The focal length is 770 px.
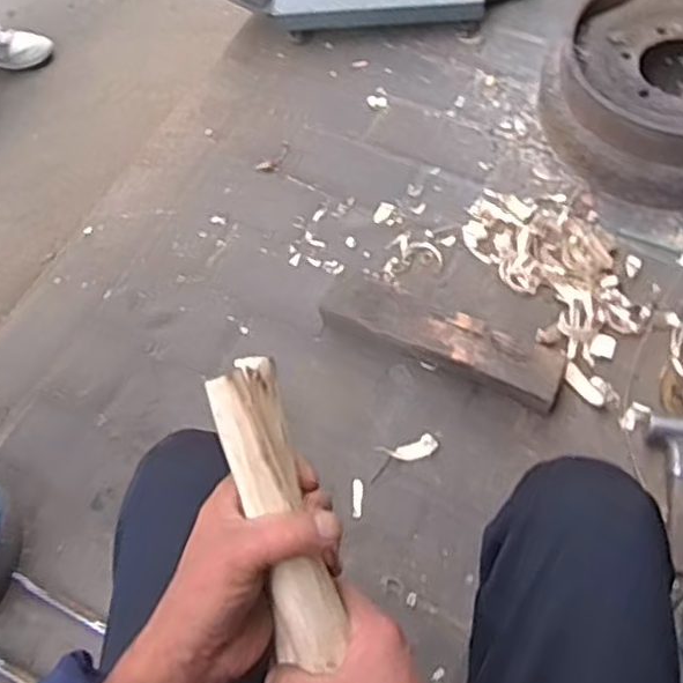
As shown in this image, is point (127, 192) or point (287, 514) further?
point (127, 192)

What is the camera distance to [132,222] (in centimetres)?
139.1

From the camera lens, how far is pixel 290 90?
1.472 metres

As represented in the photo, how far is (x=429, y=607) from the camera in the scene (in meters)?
1.038

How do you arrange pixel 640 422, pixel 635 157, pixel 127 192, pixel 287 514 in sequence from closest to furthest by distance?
pixel 287 514
pixel 640 422
pixel 635 157
pixel 127 192

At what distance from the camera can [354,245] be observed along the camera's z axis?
1283 mm

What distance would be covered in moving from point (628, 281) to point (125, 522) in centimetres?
85.8

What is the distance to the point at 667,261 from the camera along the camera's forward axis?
1.207m

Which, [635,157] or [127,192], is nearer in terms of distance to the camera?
[635,157]

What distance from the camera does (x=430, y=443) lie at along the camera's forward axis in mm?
1115

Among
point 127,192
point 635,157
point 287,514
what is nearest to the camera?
point 287,514

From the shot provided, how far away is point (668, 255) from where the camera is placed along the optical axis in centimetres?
121.6

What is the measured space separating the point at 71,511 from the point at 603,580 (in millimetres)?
812

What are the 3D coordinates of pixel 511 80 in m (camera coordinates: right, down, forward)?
(0.327, -0.507, 1.417)

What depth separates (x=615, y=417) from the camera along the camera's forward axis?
3.623 feet

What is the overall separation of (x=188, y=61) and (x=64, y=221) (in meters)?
0.522

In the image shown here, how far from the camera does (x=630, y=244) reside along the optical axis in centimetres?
124.7

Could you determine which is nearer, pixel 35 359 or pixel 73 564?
pixel 73 564

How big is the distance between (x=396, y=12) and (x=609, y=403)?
85.1 cm

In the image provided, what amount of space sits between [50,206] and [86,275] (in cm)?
36.2

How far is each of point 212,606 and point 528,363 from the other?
72.2 centimetres

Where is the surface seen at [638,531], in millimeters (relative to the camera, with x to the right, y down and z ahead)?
(238, 146, 636)

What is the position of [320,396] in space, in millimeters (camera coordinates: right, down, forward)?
(-30, 75, 1182)
